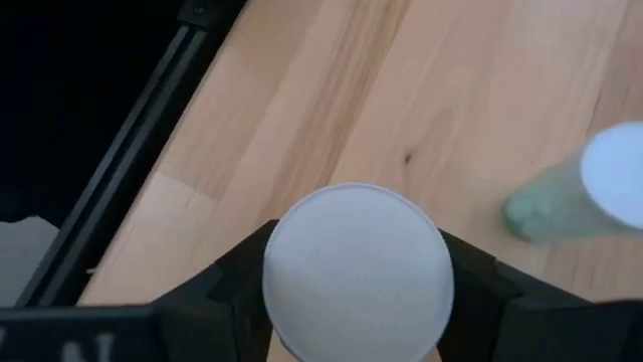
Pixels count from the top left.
**Question:** closer to camera: the white cap at pixel (358, 277) or the black frame rail at pixel (132, 181)?
**Answer:** white cap

**Question:** Which is farther away in this picture, the point at (387, 322) or the point at (479, 166)?
**Answer:** point at (479, 166)

**Question:** What's the range from the camera to the point at (423, 145)? Report lengths in inches.
**Answer:** 5.3

**Question:** So how far is the white cap at pixel (358, 277) from the point at (479, 166)? Report lengths in inches.
**Answer:** 3.3

